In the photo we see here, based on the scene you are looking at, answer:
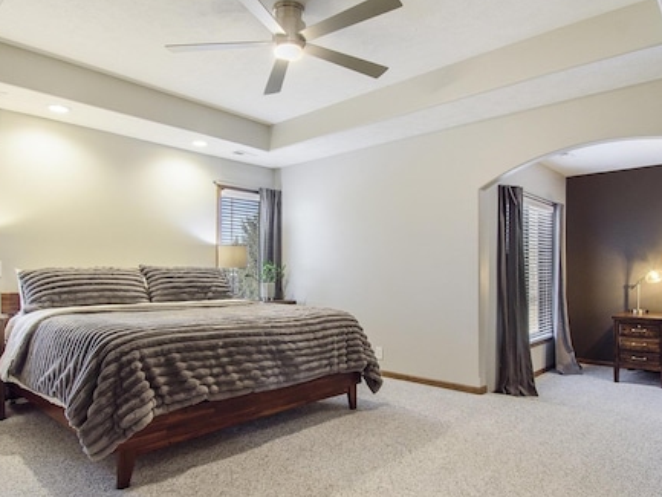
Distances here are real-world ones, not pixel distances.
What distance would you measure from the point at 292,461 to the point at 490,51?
3.07 meters

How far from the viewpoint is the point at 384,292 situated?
4842 mm

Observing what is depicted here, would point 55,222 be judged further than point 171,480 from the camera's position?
Yes

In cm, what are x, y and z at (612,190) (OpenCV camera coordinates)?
(337, -68, 581)

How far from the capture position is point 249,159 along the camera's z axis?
5.53 metres

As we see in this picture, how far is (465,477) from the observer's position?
7.91 feet

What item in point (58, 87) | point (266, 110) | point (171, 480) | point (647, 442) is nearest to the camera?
point (171, 480)

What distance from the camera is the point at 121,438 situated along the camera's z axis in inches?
85.8

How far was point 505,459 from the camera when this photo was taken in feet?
8.78

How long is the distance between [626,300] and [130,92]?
578 centimetres

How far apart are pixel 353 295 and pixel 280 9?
3.00 meters

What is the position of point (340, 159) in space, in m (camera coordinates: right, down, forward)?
(0.10, -0.97, 5.32)

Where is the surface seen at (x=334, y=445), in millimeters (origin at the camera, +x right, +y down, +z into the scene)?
(19, 1215, 2829)

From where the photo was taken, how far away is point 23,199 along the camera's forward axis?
391 cm

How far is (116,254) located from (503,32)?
3.71 metres

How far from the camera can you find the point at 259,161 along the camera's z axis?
5.61 metres

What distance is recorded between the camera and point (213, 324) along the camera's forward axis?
2.81m

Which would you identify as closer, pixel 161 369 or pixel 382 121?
pixel 161 369

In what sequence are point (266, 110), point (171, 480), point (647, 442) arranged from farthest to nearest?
point (266, 110), point (647, 442), point (171, 480)

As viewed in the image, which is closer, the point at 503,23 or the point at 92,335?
the point at 92,335

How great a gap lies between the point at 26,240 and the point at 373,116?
313 centimetres

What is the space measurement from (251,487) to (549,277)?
4.61 meters

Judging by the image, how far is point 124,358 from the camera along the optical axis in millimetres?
2288
